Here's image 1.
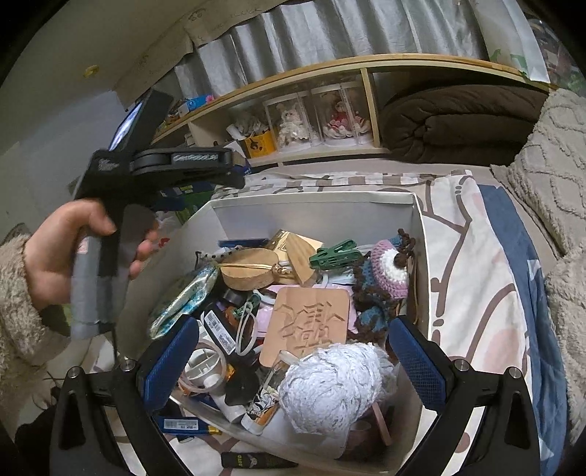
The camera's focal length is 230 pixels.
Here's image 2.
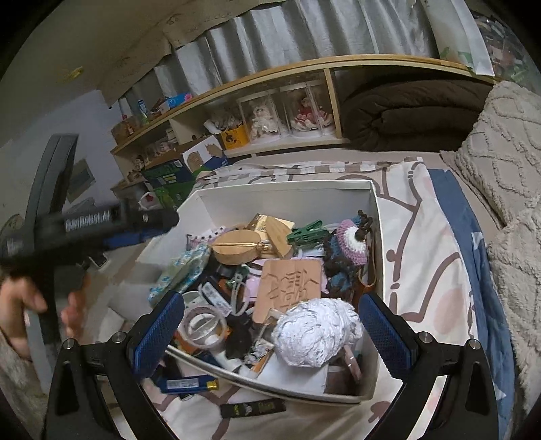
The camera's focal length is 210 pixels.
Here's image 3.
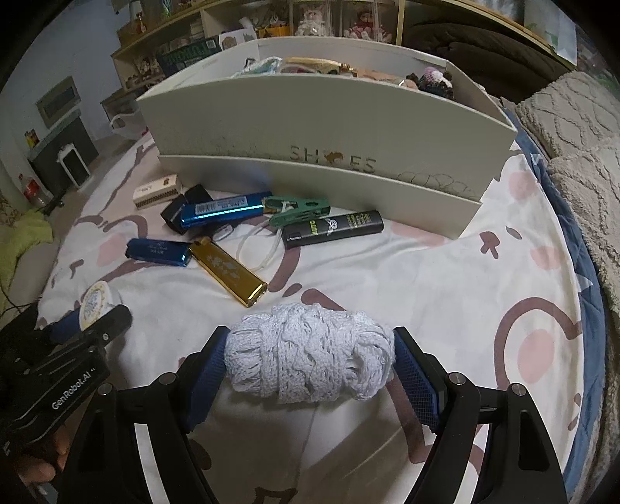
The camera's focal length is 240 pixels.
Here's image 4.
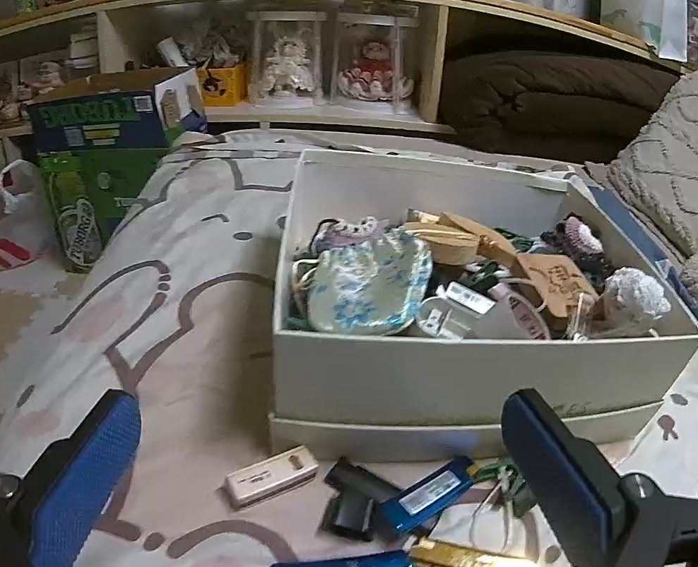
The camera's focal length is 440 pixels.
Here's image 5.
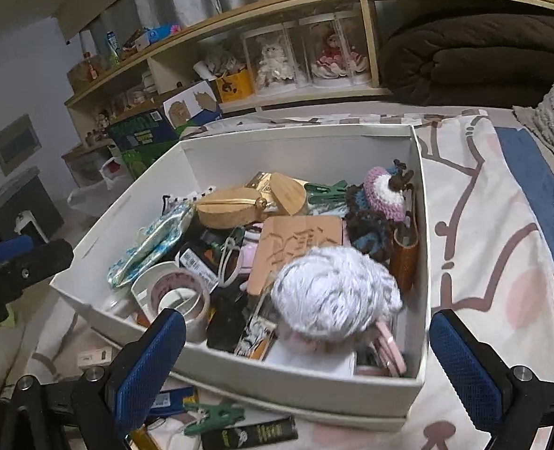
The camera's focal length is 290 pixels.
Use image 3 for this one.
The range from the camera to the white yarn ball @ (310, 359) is 4 inches.
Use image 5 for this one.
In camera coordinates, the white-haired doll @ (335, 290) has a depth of 5 inches.
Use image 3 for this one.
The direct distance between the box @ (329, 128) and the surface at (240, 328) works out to 5 inches.
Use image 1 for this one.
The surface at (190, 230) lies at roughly 12 inches from the camera.
